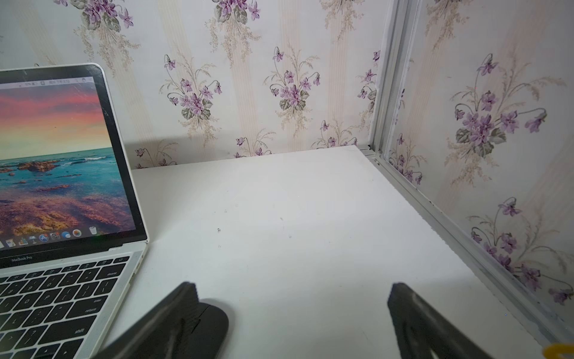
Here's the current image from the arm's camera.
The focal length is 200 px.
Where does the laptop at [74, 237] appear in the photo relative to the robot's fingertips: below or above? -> above
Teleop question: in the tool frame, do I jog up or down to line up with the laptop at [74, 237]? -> down
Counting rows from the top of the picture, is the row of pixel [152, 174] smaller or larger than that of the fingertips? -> smaller
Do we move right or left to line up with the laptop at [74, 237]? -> left
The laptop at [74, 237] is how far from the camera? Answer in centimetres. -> around 25.7 centimeters
